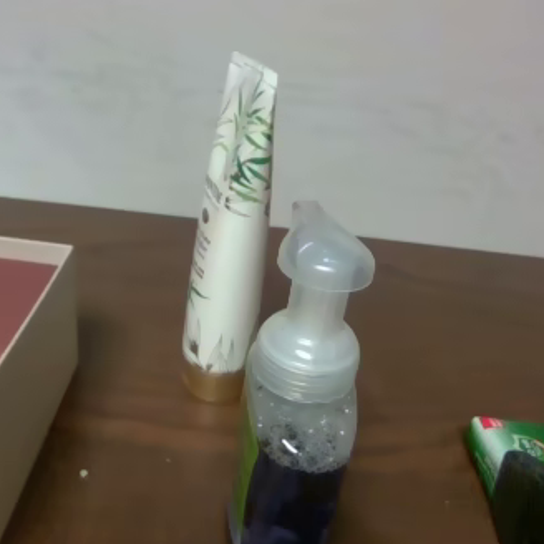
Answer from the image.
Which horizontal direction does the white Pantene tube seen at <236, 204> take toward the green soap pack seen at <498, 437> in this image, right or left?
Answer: Right.
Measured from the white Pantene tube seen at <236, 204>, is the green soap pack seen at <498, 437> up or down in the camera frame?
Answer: Down.
